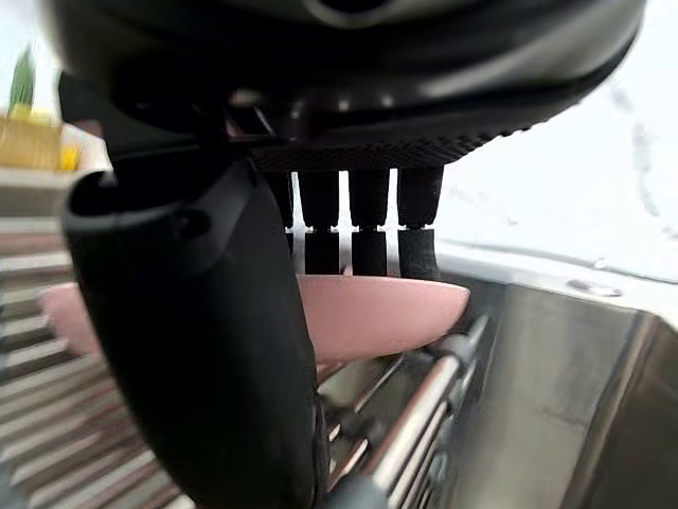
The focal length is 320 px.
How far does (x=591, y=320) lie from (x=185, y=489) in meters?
0.21

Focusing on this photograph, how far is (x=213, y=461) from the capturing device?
59 mm

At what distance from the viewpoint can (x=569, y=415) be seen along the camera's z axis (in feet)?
0.62

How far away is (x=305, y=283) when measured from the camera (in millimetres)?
85

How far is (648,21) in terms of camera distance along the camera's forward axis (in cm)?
27.6

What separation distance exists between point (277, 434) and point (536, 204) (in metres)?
0.36

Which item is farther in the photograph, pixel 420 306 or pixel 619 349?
pixel 619 349

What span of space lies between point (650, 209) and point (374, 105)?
14.42 inches

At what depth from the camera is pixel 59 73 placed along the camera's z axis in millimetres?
48

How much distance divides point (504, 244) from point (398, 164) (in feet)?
1.02

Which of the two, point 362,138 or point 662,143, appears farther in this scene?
point 662,143

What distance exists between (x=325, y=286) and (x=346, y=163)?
3.3cm

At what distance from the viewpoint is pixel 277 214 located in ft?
0.21

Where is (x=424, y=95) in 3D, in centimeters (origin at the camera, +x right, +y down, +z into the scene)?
(1.3, -2.6, 5.1)

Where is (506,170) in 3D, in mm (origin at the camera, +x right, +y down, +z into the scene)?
(174, -95, 347)

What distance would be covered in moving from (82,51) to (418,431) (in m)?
0.15

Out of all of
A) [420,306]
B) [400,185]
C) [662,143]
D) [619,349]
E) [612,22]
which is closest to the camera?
[612,22]

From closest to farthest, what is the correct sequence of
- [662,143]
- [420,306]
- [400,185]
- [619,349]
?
[420,306]
[400,185]
[619,349]
[662,143]

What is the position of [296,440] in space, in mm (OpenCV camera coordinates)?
(-10, 38, 66)

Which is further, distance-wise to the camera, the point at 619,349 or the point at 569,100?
the point at 619,349

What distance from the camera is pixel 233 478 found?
6.2cm

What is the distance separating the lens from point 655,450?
0.422 feet

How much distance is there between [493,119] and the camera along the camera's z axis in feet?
0.19
